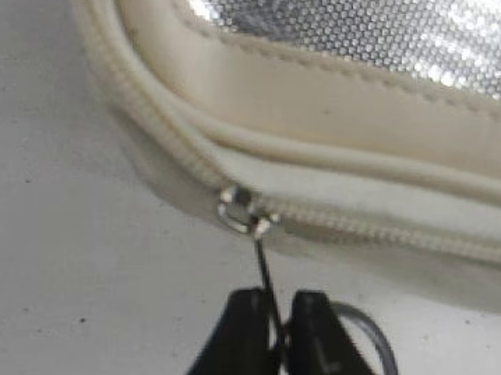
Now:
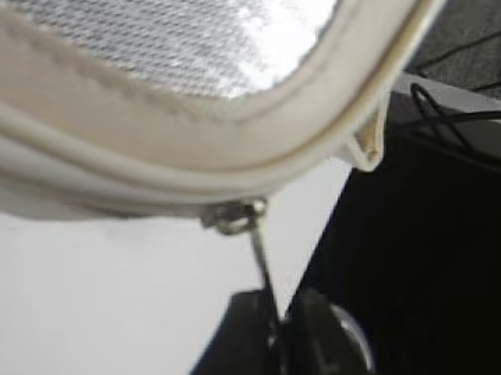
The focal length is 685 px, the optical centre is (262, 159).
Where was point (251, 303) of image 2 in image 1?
on the gripper
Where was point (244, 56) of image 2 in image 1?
out of view
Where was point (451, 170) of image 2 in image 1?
out of view
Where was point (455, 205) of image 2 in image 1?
out of view
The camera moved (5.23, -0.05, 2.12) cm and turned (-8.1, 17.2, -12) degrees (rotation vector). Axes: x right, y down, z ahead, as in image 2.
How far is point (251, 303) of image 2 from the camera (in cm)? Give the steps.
Same point in image 1: it moves with the camera, so can't triangulate
Depth ≈ 11.2 cm
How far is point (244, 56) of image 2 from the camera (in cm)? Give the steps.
Same point in image 1: out of view, so can't triangulate
Depth ≈ 11.1 cm
